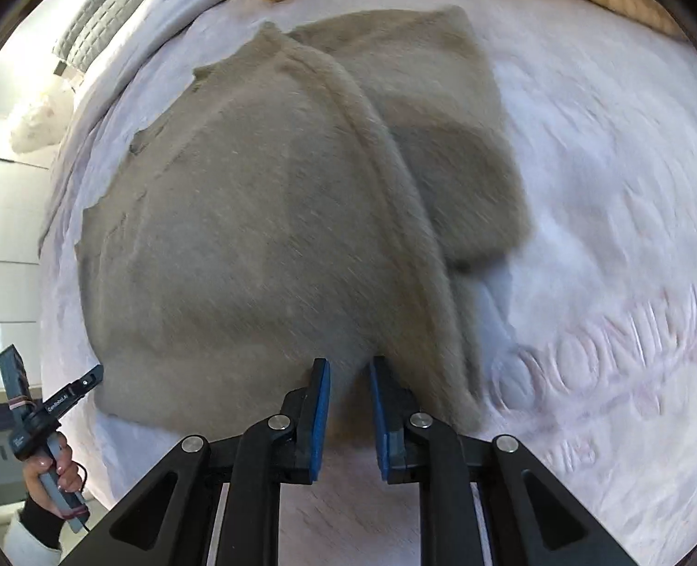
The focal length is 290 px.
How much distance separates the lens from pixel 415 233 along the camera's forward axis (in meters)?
0.101

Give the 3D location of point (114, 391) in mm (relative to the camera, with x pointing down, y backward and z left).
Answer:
(95, -179, 209)

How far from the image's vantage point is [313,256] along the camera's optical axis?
11.7 cm

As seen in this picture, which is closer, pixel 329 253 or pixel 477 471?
pixel 477 471

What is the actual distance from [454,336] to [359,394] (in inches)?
1.82

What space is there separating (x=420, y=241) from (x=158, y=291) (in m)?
0.161

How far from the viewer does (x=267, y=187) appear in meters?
0.128

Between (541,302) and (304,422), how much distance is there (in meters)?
0.110

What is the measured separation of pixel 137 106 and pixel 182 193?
0.373 metres

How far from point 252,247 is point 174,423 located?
0.135m

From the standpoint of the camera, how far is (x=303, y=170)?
4.72 inches

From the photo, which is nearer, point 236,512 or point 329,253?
point 236,512

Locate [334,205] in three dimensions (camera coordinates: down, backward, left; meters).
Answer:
(-0.031, -0.114, 0.006)

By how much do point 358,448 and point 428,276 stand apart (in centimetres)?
8.3

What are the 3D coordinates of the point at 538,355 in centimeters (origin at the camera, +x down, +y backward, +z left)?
(3.1, -10.4, -8.4)

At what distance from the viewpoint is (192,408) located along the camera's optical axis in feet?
0.474

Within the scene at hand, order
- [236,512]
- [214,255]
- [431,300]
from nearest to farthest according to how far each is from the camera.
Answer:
[236,512] < [431,300] < [214,255]

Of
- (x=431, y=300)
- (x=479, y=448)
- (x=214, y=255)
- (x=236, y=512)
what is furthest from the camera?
(x=214, y=255)

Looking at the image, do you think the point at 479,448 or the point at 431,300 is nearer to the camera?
the point at 479,448

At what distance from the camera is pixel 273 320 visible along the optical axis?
124 mm

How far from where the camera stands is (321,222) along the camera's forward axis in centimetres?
11.6

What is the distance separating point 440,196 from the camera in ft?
0.332

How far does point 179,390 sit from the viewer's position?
0.149m
